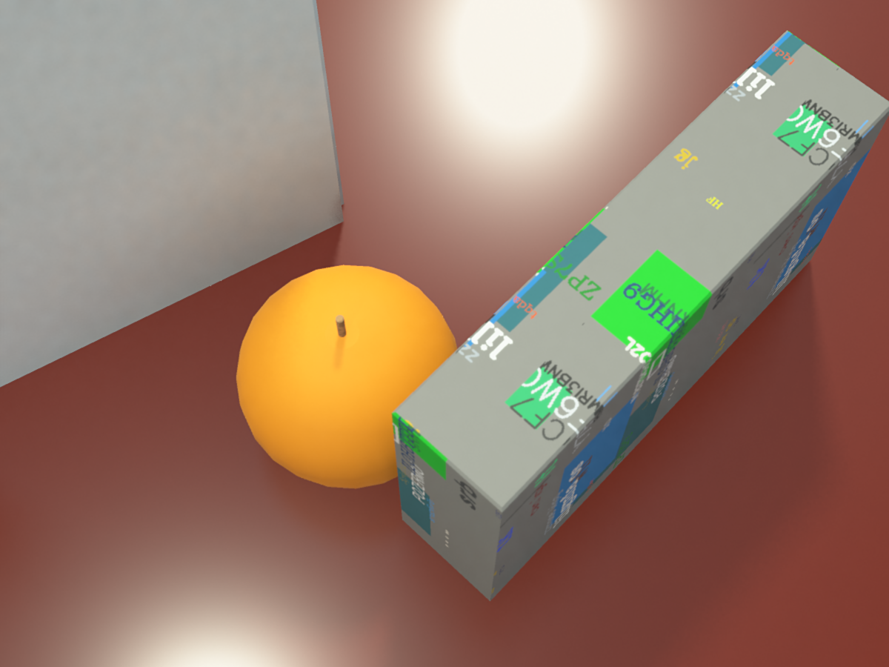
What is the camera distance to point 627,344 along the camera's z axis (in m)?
0.352

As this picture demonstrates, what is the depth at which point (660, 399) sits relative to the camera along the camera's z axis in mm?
414

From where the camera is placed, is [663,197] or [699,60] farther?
[699,60]

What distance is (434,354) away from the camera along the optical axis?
398 mm

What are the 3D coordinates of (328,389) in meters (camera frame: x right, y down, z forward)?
(-0.034, 0.016, 0.385)

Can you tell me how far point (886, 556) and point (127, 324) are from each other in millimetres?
268

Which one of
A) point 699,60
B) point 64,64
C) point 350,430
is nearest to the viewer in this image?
point 64,64

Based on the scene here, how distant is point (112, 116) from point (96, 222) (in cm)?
4.8

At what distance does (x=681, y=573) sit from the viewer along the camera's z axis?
1.396 feet

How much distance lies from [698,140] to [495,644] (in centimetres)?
16.8

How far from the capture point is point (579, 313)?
356mm

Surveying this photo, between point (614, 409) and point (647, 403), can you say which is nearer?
point (614, 409)

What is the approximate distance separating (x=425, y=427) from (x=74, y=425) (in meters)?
0.160

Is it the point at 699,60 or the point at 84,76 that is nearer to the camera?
the point at 84,76

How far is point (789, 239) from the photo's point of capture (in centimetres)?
40.0

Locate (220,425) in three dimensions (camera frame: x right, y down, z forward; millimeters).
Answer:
(-76, 31, 447)

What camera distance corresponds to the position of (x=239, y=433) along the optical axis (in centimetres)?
44.6

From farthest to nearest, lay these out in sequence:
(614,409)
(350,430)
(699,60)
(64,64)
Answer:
(699,60), (350,430), (614,409), (64,64)

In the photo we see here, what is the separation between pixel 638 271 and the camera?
361 mm

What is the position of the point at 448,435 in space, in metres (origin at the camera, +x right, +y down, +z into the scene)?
(0.001, 0.026, 0.341)

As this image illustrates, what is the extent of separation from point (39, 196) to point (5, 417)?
0.104m

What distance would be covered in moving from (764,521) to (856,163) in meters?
0.119

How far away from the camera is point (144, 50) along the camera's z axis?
1.144 feet
